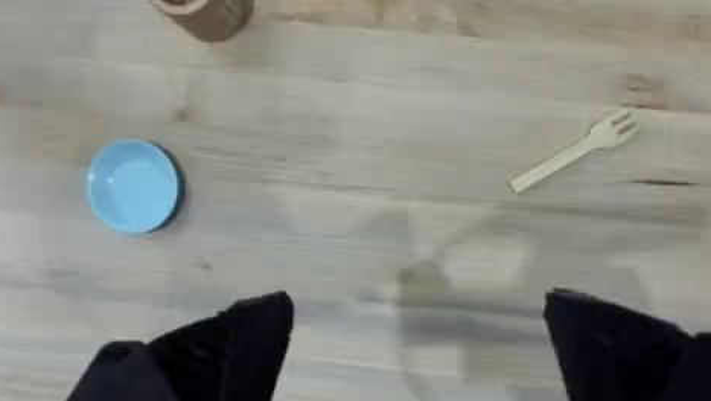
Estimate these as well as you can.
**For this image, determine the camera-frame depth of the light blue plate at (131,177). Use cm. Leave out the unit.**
47.6

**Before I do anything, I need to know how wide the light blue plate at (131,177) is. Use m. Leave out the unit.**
0.078

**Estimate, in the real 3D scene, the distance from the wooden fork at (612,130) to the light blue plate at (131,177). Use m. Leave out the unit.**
0.405

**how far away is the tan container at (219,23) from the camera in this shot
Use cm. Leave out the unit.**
44.4

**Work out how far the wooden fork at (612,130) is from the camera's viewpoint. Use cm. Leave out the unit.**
45.2

